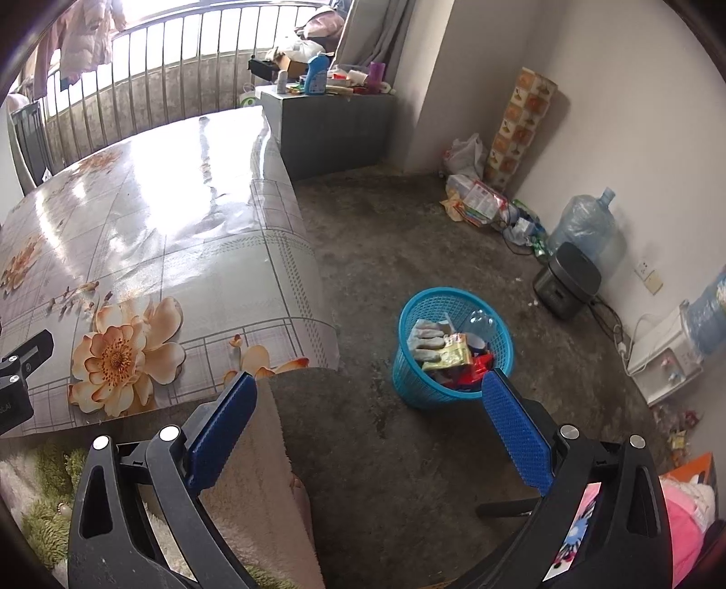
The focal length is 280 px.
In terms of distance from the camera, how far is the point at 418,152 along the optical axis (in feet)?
4.265

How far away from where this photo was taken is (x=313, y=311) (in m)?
0.215

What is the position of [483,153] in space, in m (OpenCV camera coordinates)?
(0.622, -0.799, 1.300)

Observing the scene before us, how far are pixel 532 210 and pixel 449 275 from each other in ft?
2.976

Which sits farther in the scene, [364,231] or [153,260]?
[364,231]

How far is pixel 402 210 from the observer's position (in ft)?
3.776

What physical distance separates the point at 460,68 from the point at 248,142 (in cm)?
121.3

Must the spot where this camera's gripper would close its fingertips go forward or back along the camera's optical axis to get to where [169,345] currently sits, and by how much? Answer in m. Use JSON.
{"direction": "forward", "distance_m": 0.026}

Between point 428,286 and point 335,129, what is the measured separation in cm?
79.7

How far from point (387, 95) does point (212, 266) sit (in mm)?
1287

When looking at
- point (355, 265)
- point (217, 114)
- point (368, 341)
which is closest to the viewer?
point (217, 114)

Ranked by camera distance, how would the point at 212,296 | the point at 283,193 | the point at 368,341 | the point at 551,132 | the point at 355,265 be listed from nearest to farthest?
the point at 212,296 < the point at 283,193 < the point at 368,341 < the point at 355,265 < the point at 551,132

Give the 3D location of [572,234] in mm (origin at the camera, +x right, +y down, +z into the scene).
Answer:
(916, -289, 1002)

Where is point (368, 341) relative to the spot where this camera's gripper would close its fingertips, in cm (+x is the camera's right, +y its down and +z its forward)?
(-0.7, 7.9, 60.9)

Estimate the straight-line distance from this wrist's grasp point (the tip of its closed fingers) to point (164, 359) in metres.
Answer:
0.143

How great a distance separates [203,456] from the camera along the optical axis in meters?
0.062

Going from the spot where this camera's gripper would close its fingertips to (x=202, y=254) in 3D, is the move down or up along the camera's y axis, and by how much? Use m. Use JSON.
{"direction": "up", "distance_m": 0.075}

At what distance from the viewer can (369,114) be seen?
43.20 inches

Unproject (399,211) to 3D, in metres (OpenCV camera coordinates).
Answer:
(0.123, -0.371, 1.142)

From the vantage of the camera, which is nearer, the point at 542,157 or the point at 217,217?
the point at 217,217

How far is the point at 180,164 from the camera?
300 mm

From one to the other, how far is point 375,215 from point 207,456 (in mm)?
1091

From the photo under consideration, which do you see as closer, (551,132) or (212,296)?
(212,296)

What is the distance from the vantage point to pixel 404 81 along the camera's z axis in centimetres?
109.9

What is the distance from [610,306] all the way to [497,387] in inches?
61.86

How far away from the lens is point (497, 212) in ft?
3.812

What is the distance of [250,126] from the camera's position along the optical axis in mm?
398
